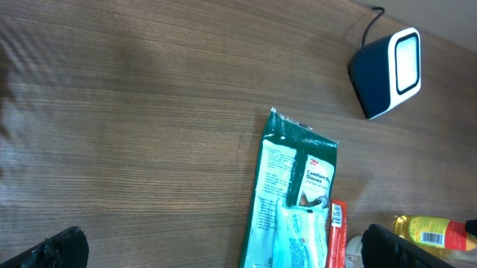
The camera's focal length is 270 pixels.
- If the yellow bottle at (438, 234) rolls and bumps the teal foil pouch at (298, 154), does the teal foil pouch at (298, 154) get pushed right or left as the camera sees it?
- Left
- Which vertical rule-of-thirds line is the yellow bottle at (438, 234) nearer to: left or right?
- Right
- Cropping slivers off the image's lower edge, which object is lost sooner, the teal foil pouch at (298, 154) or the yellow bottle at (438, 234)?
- The yellow bottle
